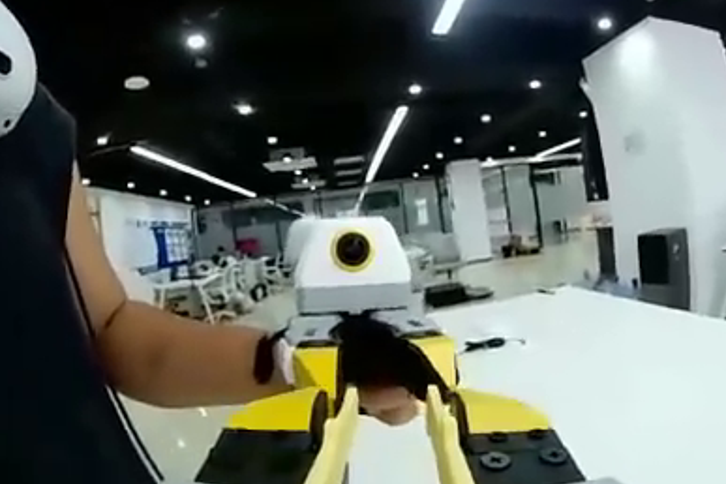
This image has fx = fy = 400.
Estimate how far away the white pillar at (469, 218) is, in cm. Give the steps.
Real span: about 133.8 cm
Endpoints: (463, 163), (474, 261)
Span in pixels = sqrt((474 - 463)^2 + (261 - 163)^2) = 99 px
Depth = focal length * real span / span in pixels = 400 * 133.8 / 99 = 540.6 cm
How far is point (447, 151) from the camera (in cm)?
516.4
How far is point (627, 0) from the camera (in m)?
2.39
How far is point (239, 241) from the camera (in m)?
5.43
